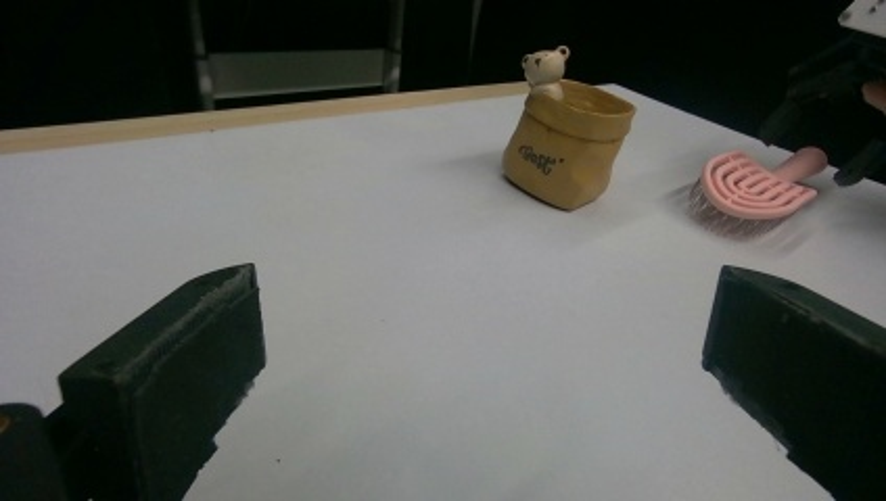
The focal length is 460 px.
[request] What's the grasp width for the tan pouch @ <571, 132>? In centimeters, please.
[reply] 7.6 centimeters.
